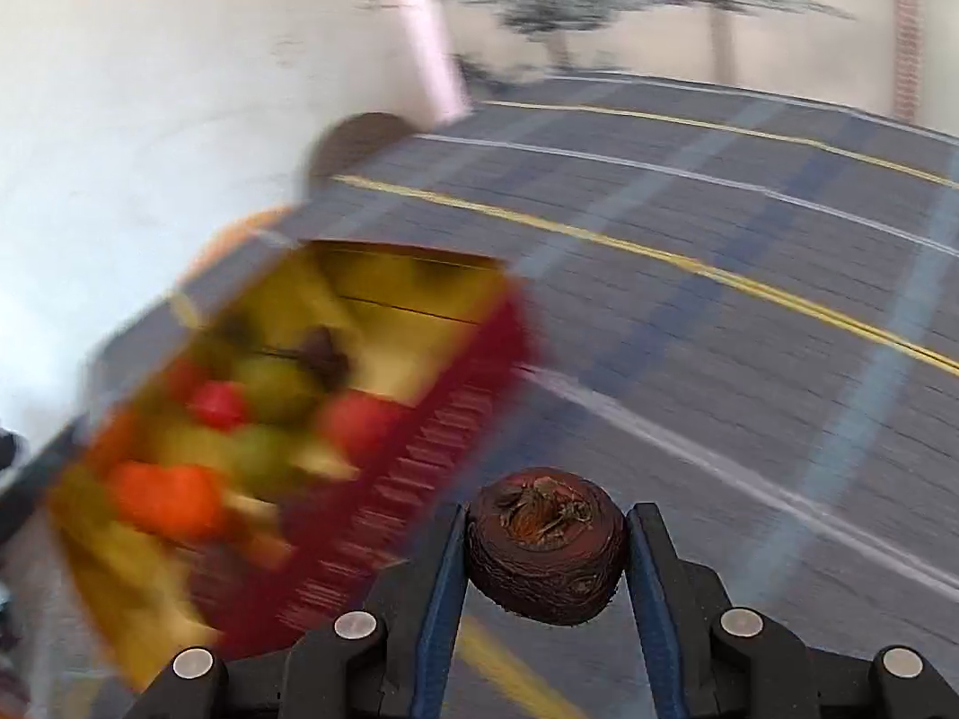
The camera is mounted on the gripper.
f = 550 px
After a pan to centre the red tomato at 217,402 that goes twice as far as needed, on which side of centre does the red tomato at 217,402 end up, right or left?
=> right
In this photo, which edge of the red tomato at 217,402 faces toward the dark brown wrinkled fruit at 547,536: right or left?
=> right
Flicking between left and right images of a stereo camera here, which would appear to jump less: the dark brown wrinkled fruit at 547,536 or the red tomato at 217,402?
=> the red tomato
Of the statements the red tomato at 217,402 is nearer or the dark brown wrinkled fruit at 547,536 is nearer, regarding closeness to the lens, which one is an error?
=> the red tomato is nearer
